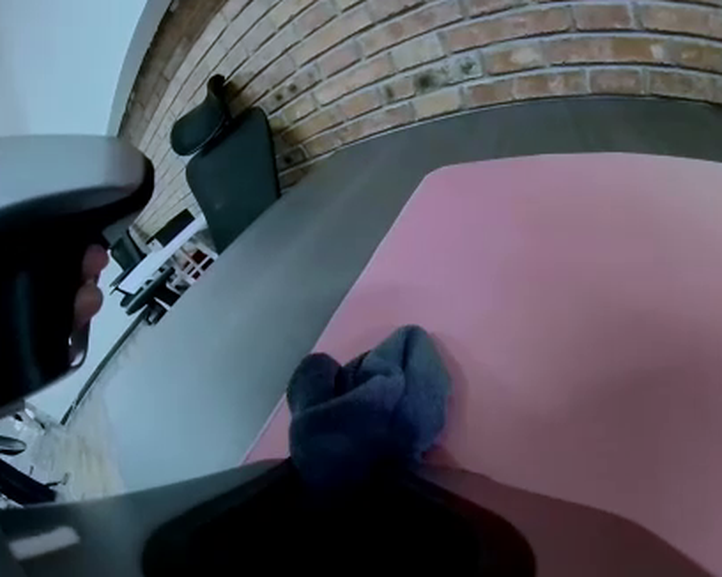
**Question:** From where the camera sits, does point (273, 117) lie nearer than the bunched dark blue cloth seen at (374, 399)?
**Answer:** nope

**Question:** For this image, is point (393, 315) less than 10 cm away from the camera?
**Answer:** nope

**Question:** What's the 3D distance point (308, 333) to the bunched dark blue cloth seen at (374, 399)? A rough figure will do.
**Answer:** Around 12 cm, point to point.

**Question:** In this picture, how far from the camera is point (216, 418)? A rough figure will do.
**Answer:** Looks like 18 cm.

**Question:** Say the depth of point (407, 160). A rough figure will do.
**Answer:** Depth: 42 cm.

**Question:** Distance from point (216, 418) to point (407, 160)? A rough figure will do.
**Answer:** Roughly 43 cm.

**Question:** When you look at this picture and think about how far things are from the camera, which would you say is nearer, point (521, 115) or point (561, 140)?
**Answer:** That would be point (561, 140).

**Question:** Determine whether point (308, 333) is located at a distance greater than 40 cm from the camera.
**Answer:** nope

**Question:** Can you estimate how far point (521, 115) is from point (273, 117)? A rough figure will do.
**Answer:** I get 70 cm.

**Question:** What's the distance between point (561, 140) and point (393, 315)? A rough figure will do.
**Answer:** About 32 cm, straight-line.

